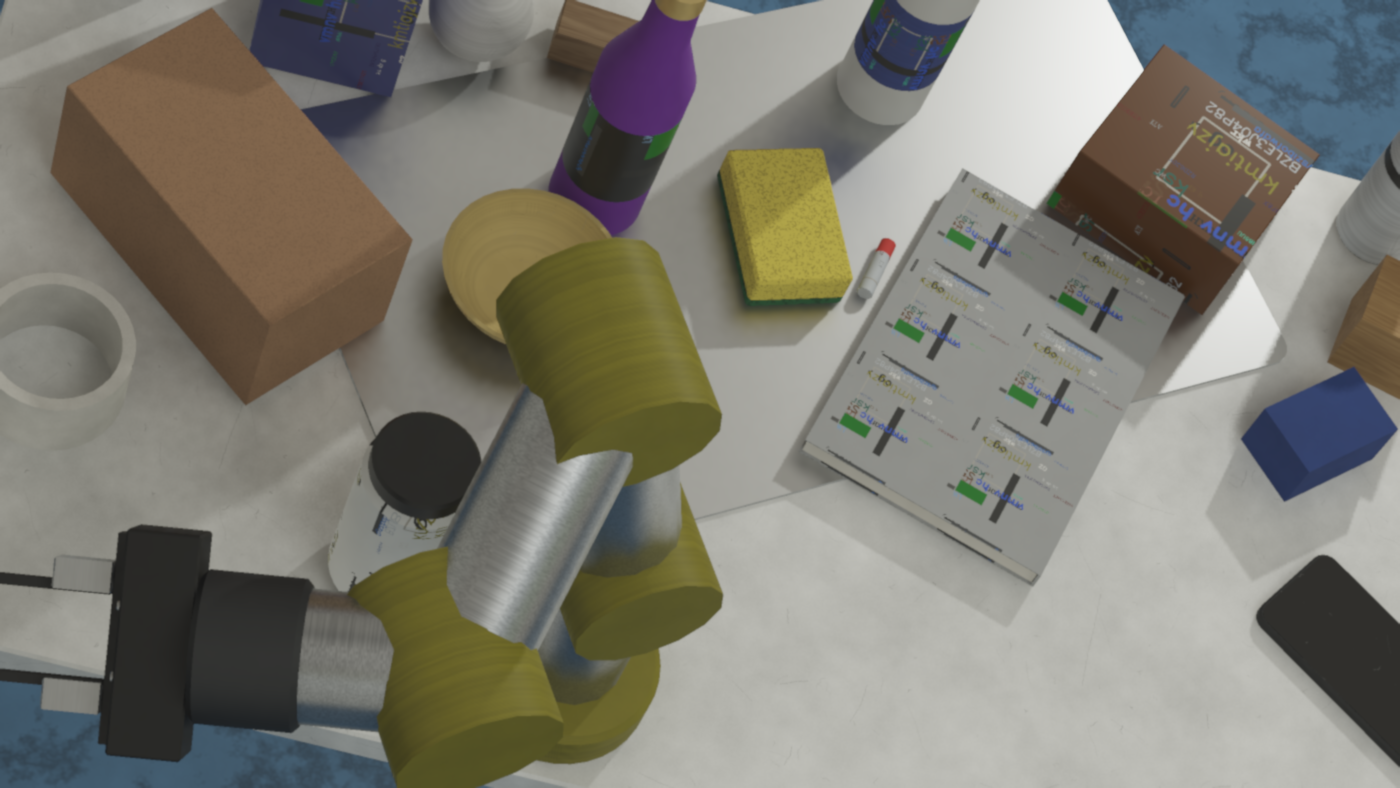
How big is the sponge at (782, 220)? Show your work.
Physical size ≈ 10.4 cm
Edge pixels: (767, 149), (801, 303)
Apparent size = √((801 − 767)² + (303 − 149)²) = 158 px
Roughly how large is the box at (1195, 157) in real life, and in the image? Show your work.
Physical size ≈ 13.0 cm
Edge pixels: (1123, 258), (1239, 98)
Apparent size = √((1239 − 1123)² + (258 − 98)²) = 198 px
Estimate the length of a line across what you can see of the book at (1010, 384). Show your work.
Physical size ≈ 16.5 cm
Edge pixels: (880, 309), (1109, 441)
Apparent size = √((1109 − 880)² + (441 − 309)²) = 264 px
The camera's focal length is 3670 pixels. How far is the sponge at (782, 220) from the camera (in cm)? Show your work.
Distance = focal length × physical size ÷ apparent size = 3670 × 10.4 ÷ 158 = 241.6 cm
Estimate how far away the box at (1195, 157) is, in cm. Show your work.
Distance = focal length × physical size ÷ apparent size = 3670 × 13.0 ÷ 198 = 241.0 cm
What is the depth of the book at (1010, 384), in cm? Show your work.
Distance = focal length × physical size ÷ apparent size = 3670 × 16.5 ÷ 264 = 229.4 cm
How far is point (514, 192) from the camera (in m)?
2.244
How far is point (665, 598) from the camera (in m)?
1.945
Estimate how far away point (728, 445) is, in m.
2.234
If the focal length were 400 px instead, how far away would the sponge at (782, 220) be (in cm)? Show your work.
Distance = focal length × physical size ÷ apparent size = 400 × 10.4 ÷ 158 = 26.3 cm
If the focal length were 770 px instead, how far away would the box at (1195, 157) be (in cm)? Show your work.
Distance = focal length × physical size ÷ apparent size = 770 × 13.0 ÷ 198 = 50.6 cm
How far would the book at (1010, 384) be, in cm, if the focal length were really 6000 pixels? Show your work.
Distance = focal length × physical size ÷ apparent size = 6000 × 16.5 ÷ 264 = 375.0 cm
